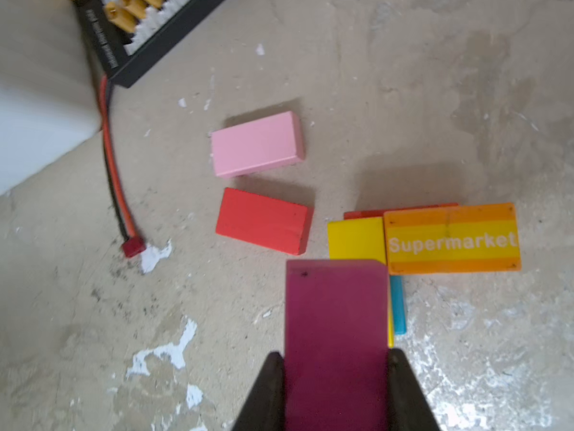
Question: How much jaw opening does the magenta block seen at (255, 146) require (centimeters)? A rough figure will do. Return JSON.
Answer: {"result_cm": 3}

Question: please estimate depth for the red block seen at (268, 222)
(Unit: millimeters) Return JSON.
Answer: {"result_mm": 207}

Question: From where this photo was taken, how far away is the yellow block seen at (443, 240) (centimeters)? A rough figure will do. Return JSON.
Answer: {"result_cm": 15}

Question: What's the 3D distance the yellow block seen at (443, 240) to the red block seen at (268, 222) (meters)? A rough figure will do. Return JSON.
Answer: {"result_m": 0.11}

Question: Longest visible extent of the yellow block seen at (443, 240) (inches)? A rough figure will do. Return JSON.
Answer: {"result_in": 2}

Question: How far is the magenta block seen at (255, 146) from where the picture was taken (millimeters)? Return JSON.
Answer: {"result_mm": 213}

